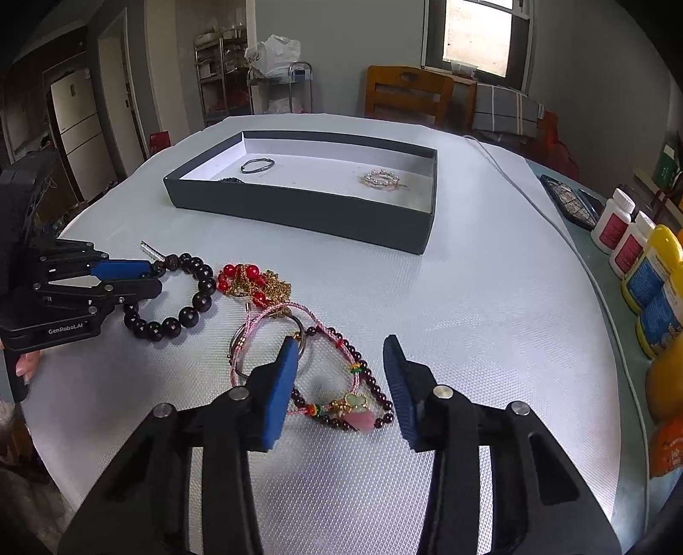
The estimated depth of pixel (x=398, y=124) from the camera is fifty-two centimetres.
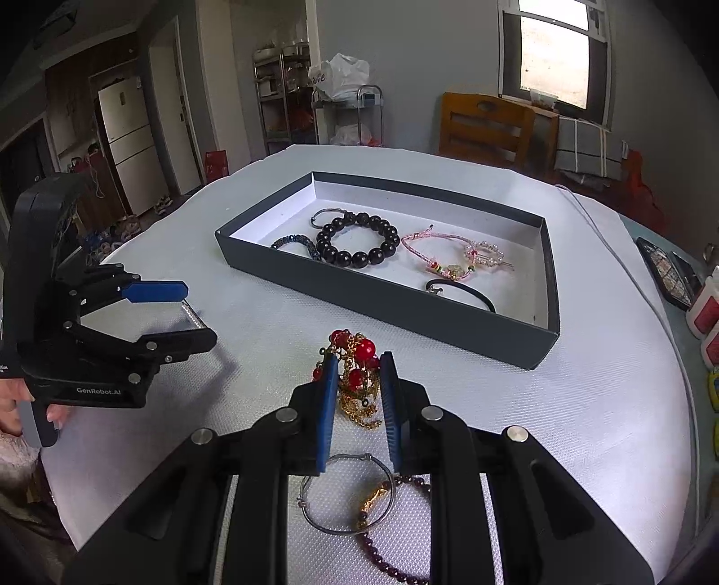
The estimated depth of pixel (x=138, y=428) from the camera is fourteen centimetres.
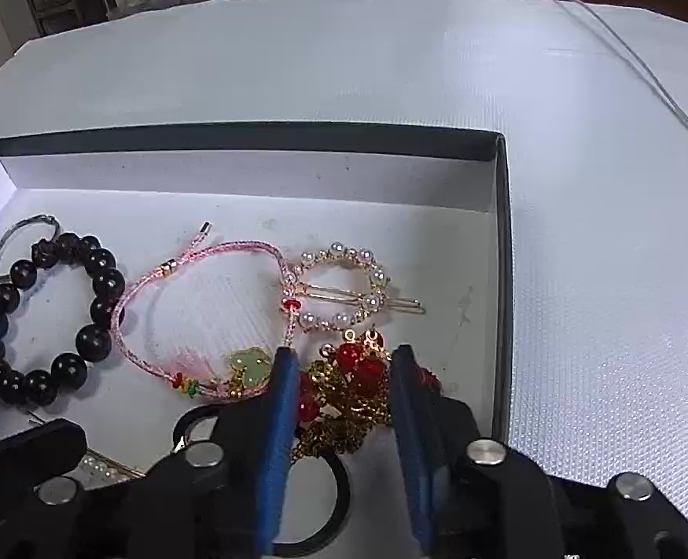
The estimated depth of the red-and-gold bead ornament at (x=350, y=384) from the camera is fourteen centimetres.
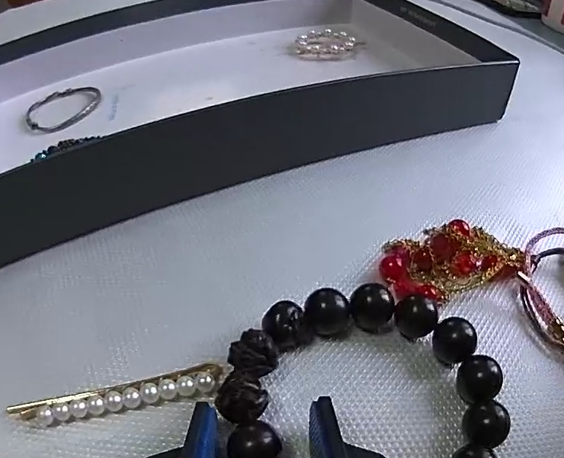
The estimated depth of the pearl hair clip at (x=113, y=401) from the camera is twelve centimetres.
